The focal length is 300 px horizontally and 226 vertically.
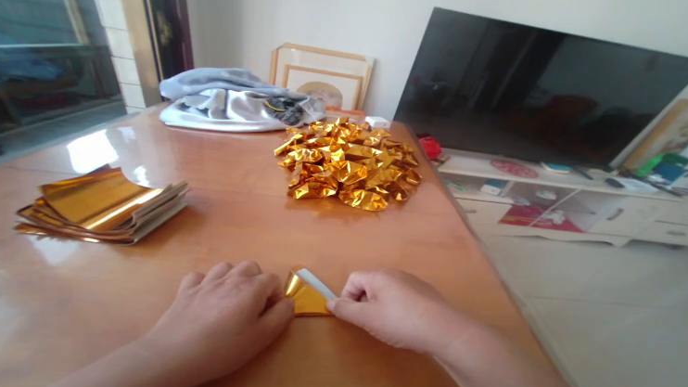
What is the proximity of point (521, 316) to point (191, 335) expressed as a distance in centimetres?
36.4

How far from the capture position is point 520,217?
5.726 ft

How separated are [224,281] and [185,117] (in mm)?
705

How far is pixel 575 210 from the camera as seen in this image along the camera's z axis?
1.731 metres

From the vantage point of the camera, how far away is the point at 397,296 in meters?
0.267

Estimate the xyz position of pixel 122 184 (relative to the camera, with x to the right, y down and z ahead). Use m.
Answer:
(-0.330, -0.019, 0.454)

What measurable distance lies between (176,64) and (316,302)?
1408 mm

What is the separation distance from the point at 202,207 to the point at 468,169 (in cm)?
128.6

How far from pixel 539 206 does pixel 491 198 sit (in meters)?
0.583

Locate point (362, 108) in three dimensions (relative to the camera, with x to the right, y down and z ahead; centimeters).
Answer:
(10.2, -59.5, 150.9)

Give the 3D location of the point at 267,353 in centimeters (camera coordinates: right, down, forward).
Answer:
(-6.8, 19.2, 28.5)

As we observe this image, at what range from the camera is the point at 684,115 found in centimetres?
159.1

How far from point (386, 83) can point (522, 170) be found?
3.059 ft

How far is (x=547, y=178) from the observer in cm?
148.0

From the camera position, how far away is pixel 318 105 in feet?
3.472

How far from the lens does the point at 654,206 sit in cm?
162.3

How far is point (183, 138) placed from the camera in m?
1.508

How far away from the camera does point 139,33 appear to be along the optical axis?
41.65 inches
